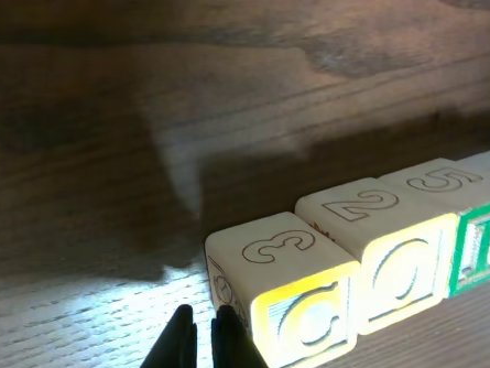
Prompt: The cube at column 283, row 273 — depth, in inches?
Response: About 3.3 inches.

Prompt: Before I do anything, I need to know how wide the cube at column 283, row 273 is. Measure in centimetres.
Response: About 3.0 centimetres.

